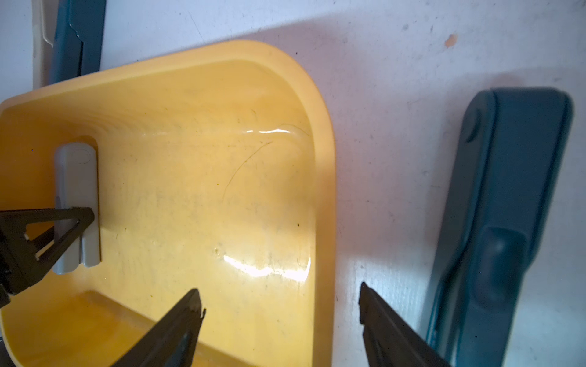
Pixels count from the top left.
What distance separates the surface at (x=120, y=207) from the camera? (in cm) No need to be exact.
24 cm from the camera.
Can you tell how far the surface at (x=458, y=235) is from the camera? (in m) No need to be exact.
Close to 0.10 m.
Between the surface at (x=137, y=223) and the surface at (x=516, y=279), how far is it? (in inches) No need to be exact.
About 12 in apart.
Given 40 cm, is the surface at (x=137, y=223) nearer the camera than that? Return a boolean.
true
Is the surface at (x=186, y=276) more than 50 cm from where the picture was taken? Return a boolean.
false
